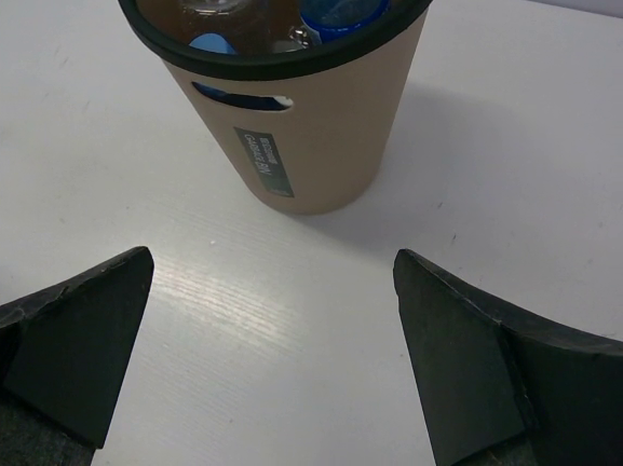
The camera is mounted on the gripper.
### Teleop check — nudging the hand 40 centimetres forward, would it still be short of the label at [261, 158]?
A) No B) Yes
A) No

### How far is the label at [261, 158] laterally from where the fingertips are?
left: 1.4 centimetres

